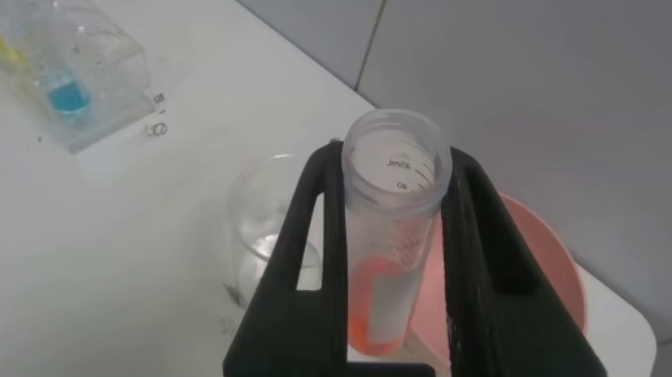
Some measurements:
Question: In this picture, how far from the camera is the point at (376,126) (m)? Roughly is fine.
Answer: About 0.12 metres.

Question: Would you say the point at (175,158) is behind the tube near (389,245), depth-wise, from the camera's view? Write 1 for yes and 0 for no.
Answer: 1

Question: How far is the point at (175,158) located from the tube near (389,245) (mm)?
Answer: About 309 millimetres.

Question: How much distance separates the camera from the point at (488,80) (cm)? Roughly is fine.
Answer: About 36 centimetres.

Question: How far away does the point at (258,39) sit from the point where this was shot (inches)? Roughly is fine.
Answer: About 19 inches.

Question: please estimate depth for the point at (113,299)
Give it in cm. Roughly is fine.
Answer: About 30 centimetres.

